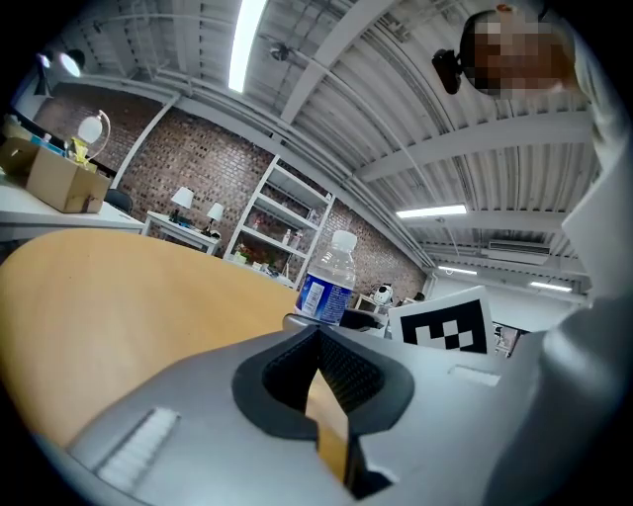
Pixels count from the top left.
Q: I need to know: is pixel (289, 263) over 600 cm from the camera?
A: nope
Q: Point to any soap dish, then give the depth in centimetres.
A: no soap dish in this image
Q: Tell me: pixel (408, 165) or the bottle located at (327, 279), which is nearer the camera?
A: bottle located at (327, 279)
